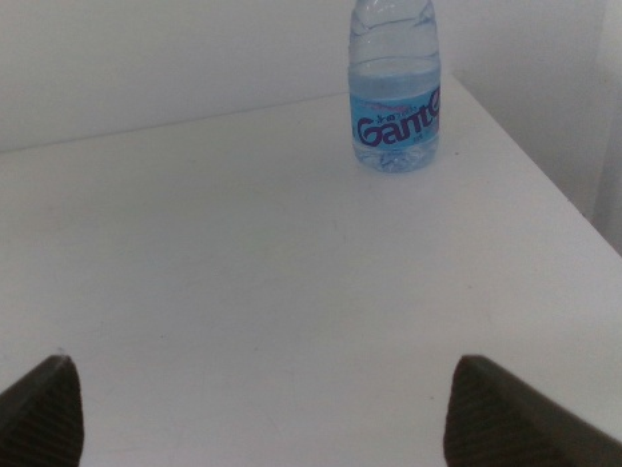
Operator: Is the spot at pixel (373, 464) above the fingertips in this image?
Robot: no
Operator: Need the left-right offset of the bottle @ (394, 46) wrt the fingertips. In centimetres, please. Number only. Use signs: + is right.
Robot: +10.3
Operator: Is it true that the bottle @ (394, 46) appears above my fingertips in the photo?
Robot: yes
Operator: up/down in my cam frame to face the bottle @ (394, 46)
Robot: up
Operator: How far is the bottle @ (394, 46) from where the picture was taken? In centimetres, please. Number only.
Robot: 41.5
